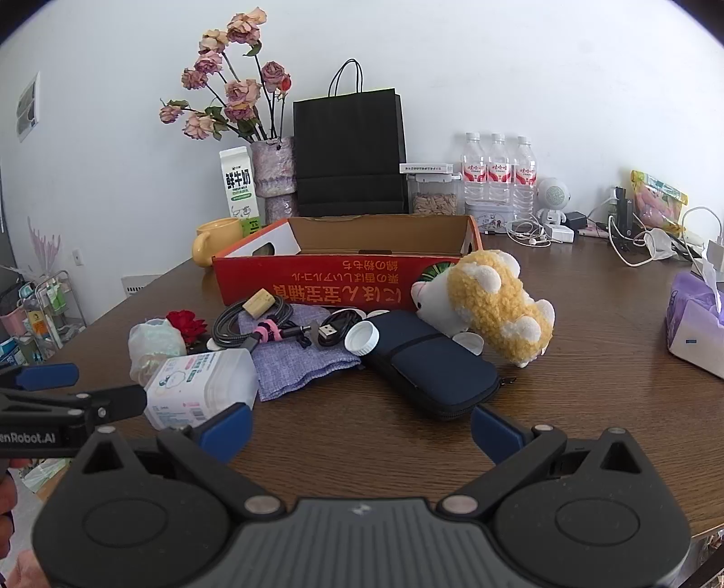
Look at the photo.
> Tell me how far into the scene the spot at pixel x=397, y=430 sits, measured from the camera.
0.231 meters.
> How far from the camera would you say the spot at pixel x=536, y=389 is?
0.251 meters.
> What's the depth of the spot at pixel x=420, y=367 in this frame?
0.245 meters.
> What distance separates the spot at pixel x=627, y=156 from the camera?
0.585 meters.
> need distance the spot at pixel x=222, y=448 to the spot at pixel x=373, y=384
0.183 meters.
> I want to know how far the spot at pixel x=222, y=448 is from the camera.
0.102 meters.
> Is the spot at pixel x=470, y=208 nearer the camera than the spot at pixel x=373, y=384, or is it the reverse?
The spot at pixel x=373, y=384.
